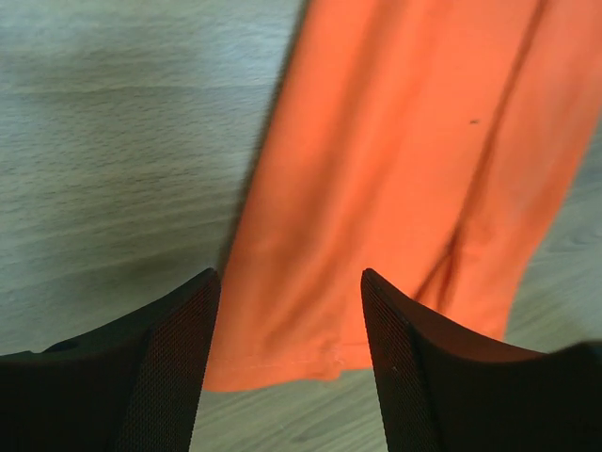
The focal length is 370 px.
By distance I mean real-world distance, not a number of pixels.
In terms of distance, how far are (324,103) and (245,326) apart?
0.374ft

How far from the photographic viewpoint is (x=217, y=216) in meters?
0.17

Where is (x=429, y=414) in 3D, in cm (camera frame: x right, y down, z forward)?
(2.5, 3.6, 7.1)

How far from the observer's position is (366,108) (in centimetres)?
18.0

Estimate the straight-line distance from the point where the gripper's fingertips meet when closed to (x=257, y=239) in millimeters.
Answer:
30

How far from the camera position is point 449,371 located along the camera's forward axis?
6.1cm

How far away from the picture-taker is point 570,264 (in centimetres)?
35.3

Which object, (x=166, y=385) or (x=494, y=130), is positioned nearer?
(x=166, y=385)

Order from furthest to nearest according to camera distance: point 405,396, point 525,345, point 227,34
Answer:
1. point 525,345
2. point 227,34
3. point 405,396

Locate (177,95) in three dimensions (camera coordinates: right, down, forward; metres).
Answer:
(-0.049, -0.052, 0.141)

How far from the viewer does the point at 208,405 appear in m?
0.20

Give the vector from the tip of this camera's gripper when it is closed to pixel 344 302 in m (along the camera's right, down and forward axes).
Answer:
(0.030, 0.026, 0.067)

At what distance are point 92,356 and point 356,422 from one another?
0.25 metres

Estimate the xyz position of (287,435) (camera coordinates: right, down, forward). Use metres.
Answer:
(-0.011, 0.131, 0.235)

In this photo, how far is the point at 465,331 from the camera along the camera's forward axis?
8.4cm

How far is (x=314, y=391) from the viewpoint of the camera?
0.768ft

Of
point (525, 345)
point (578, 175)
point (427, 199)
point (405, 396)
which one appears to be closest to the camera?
point (405, 396)

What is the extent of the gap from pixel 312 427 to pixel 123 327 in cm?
19.7

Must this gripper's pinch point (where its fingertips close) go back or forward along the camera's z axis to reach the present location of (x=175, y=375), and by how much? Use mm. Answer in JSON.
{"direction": "back", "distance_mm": 49}

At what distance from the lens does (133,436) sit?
7.7cm

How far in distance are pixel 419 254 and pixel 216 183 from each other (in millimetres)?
141

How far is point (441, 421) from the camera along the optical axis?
0.07 meters

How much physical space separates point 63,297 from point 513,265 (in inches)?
11.71

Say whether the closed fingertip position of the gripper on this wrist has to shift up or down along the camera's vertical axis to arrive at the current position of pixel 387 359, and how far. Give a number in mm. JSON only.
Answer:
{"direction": "down", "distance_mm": 21}

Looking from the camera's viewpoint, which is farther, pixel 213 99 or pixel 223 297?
pixel 223 297

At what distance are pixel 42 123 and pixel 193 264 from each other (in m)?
0.08

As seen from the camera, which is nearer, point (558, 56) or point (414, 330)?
point (414, 330)
